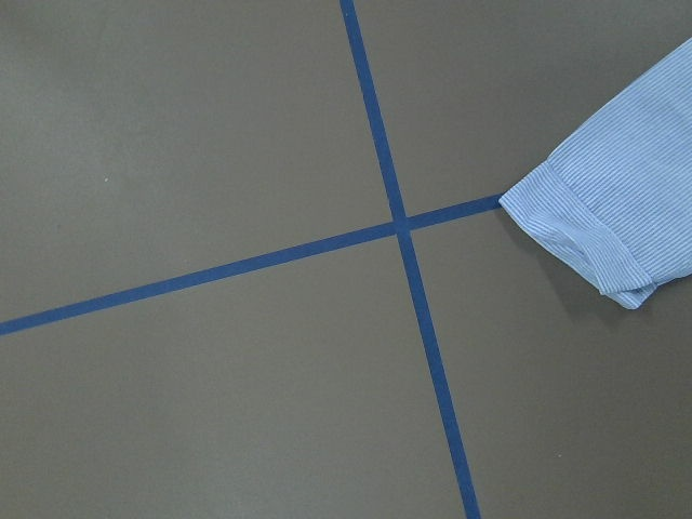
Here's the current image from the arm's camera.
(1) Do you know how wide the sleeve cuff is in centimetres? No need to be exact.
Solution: 4 cm
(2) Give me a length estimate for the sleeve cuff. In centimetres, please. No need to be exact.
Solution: 11 cm
